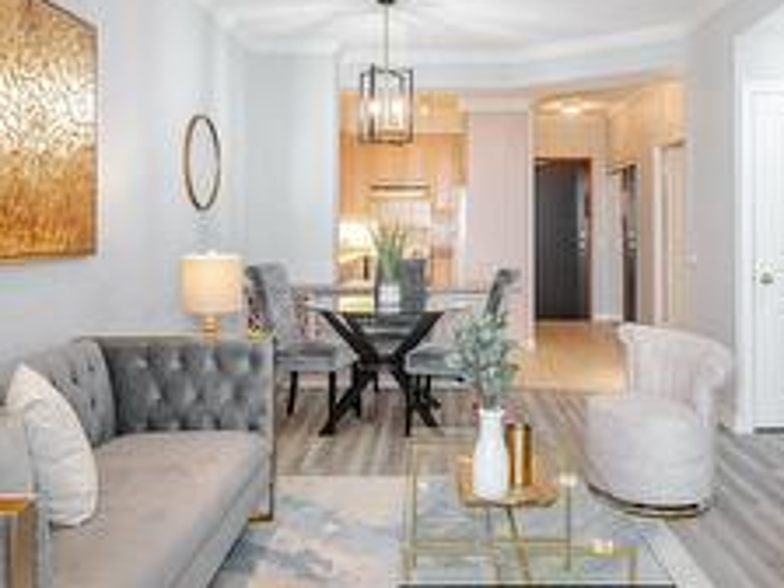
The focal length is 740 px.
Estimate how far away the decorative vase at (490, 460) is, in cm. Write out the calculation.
Edge pixels: (487, 407), (491, 502)
Physical span ≈ 29.7 cm
Apparent span = √((491 − 487)² + (502 − 407)²) = 95 px
Depth = focal length × physical span / apparent span = 740 × 29.7 / 95 = 231.3 cm
